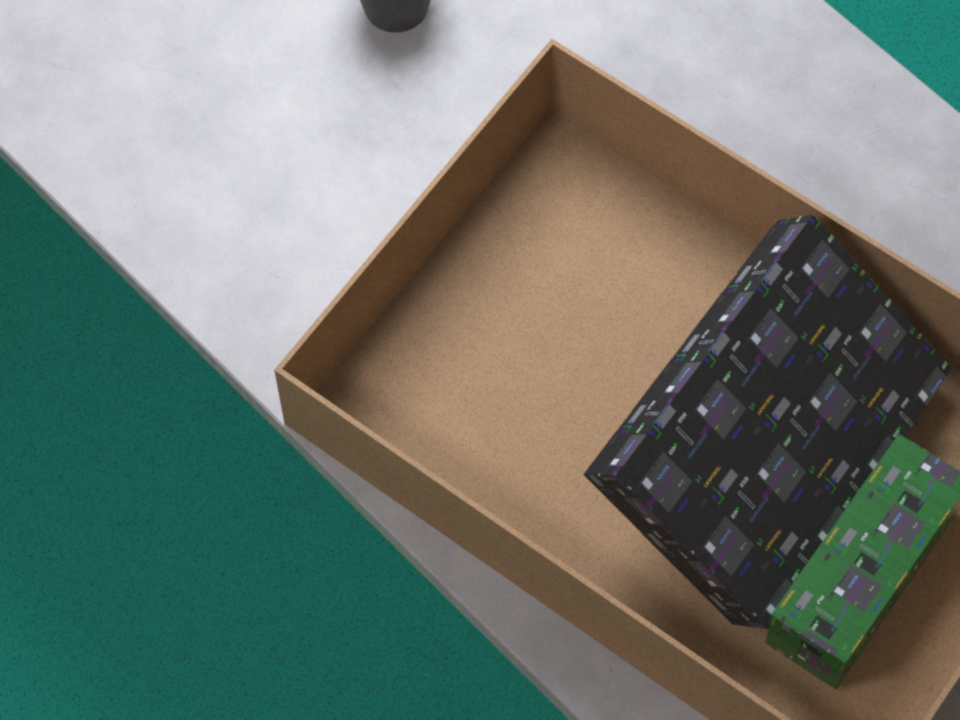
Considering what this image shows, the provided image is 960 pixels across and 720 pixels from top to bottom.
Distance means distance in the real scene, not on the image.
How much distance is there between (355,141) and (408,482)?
1.237ft

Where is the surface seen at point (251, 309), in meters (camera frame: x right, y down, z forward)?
(-0.206, -0.046, 2.083)

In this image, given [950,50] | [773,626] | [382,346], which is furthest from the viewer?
[950,50]

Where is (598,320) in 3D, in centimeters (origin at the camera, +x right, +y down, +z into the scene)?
(10.7, -3.6, 207.8)

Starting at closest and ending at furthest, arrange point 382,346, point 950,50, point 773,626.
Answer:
point 773,626, point 382,346, point 950,50

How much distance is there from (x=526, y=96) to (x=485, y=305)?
19.2 cm

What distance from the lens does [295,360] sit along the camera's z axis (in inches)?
76.69

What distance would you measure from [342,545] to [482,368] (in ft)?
2.27

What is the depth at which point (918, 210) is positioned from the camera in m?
2.13

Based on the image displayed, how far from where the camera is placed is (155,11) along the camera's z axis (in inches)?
86.96

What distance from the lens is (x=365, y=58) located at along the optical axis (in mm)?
2189

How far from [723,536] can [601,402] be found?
20.4 cm

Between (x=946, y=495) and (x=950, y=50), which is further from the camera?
(x=950, y=50)

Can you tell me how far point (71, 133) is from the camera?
215.5cm

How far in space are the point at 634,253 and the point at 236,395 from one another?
80.9 centimetres

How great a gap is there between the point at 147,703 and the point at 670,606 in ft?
2.84

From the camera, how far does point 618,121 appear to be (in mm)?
2094

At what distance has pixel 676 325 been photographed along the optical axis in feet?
6.81

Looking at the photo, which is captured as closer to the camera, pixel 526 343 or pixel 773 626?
pixel 773 626

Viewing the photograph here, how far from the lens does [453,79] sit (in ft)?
7.16

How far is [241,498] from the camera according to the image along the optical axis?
2721 millimetres

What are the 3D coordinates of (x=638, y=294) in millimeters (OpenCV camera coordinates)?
(143, -59, 2088)
